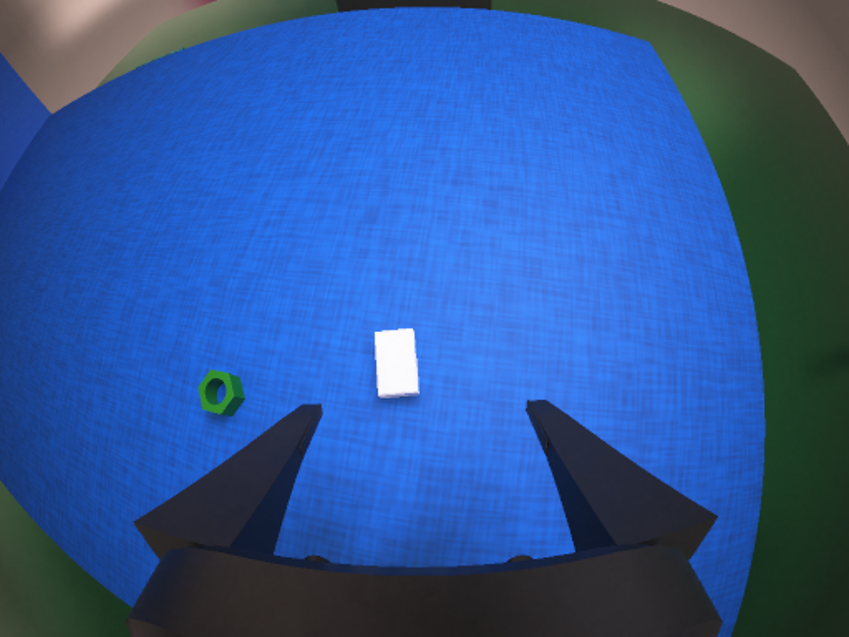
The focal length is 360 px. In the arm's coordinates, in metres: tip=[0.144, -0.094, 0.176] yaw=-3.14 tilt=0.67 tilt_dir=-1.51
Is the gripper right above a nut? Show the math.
Nut: pixel (211, 393)
Going straight down, the gripper lands at: (433, 423)
Offset right in the picture ≈ -0.174 m
Offset up in the picture ≈ 0.016 m
Picture right, in the arm's axes = (cos(yaw), sin(yaw)) = (cos(-3.14), sin(-3.14)) = (-1.000, -0.002)
Picture up, in the arm's axes = (-sin(yaw), cos(yaw)) = (0.002, -1.000)
Move = offset right × picture right + offset up × picture up = -0.174 × (-1.000, -0.002) + 0.016 × (0.002, -1.000) = (0.174, -0.016) m
Target = tip + move = (0.144, -0.094) + (0.174, -0.016) = (0.318, -0.110) m
Length of the move = √(0.174² + (-0.016)²) = 0.175 m
Lined up (within 0.02 m)? 0.175 ≥ 0.02, so no
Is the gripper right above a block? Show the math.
Block: pixel (397, 364)
Going straight down, the gripper lands at: (433, 423)
Offset right in the picture ≈ -0.023 m
Offset up in the picture ≈ 0.039 m
Picture right, in the arm's axes = (cos(yaw), sin(yaw)) = (cos(-3.14), sin(-3.14)) = (-1.000, -0.002)
Picture up, in the arm's axes = (-sin(yaw), cos(yaw)) = (0.002, -1.000)
Move = offset right × picture right + offset up × picture up = -0.023 × (-1.000, -0.002) + 0.039 × (0.002, -1.000) = (0.023, -0.039) m
Target = tip + move = (0.144, -0.094) + (0.023, -0.039) = (0.167, -0.133) m
Length of the move = √(0.023² + (-0.039)²) = 0.045 m
Lined up (within 0.02 m)? 0.045 ≥ 0.02, so no
